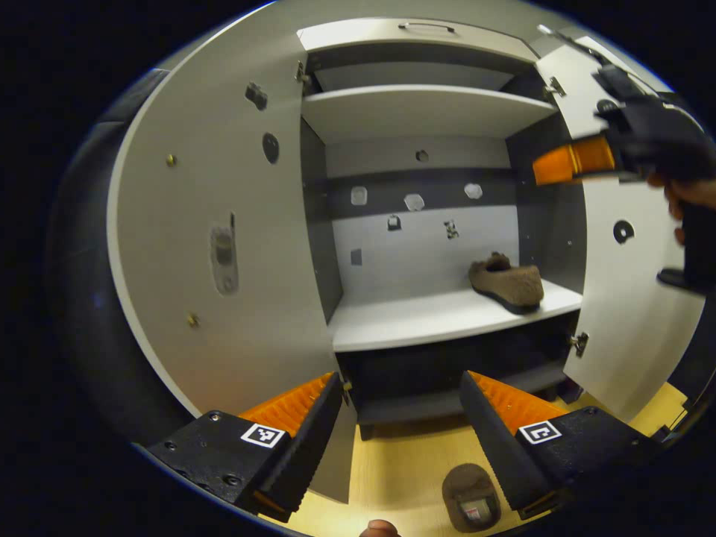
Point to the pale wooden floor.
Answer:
(398, 470)

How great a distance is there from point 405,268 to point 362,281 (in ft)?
0.37

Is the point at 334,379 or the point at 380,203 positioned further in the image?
the point at 380,203

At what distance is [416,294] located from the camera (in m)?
0.54

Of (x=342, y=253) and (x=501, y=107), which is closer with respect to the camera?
(x=501, y=107)

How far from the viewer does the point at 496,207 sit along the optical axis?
19.30 inches

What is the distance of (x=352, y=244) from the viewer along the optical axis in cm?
56.2

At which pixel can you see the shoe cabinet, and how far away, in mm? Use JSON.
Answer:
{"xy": [435, 112], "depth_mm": 359}

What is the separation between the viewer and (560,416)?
52 millimetres

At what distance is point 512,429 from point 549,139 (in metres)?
0.56

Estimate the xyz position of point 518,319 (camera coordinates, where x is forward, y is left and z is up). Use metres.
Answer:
(0.325, -0.266, -0.099)

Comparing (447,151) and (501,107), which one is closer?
(501,107)

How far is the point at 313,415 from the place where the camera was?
0.10 metres

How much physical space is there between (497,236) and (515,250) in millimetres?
71

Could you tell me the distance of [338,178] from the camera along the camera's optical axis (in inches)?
20.75

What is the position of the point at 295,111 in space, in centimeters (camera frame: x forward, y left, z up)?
(27.6, 10.6, 26.3)

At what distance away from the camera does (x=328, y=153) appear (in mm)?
516

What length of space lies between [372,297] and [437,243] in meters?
0.21

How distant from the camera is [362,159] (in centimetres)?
51.0
